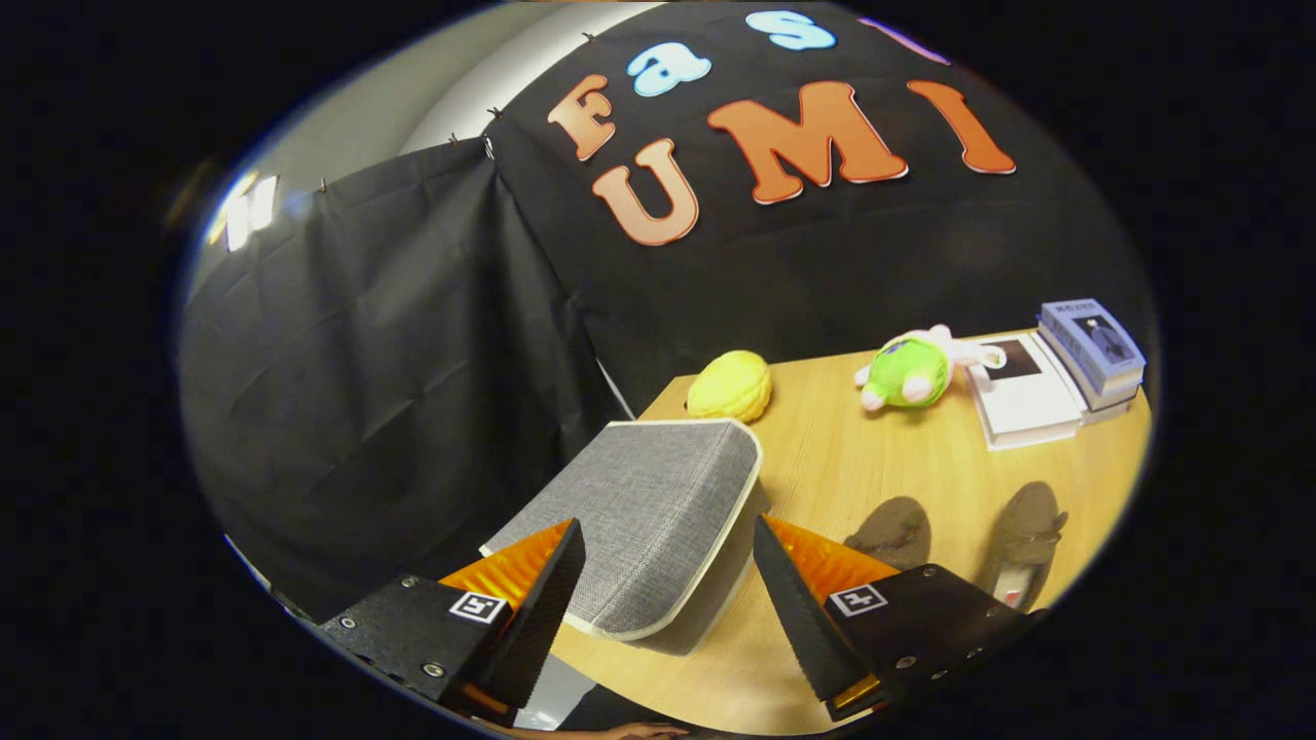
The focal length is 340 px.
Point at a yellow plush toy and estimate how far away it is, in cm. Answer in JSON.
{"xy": [730, 386], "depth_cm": 55.5}
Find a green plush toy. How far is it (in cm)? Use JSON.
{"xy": [910, 372], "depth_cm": 34.7}
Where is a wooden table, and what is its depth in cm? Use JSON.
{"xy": [874, 463], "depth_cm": 36.2}
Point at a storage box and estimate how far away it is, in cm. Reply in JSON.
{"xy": [638, 514], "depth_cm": 24.8}
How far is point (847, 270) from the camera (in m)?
0.597
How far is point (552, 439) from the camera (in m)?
0.981
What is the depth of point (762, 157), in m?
0.528
